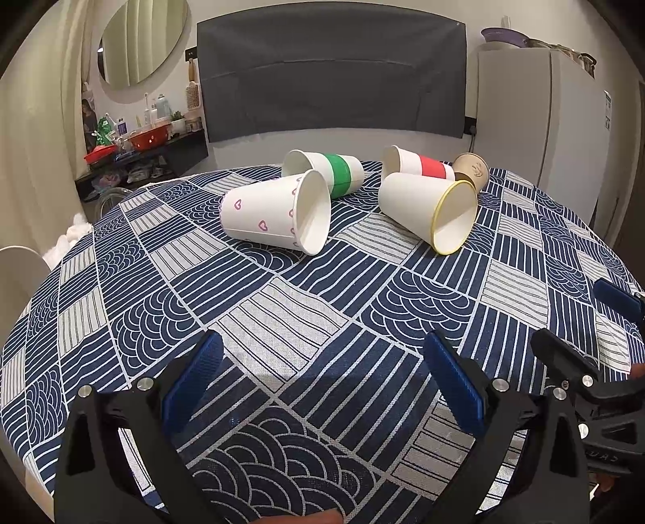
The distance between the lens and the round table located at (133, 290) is 18.7 cm.
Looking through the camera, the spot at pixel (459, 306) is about 16.7 cm away.
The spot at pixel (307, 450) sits 9.6 cm from the camera.
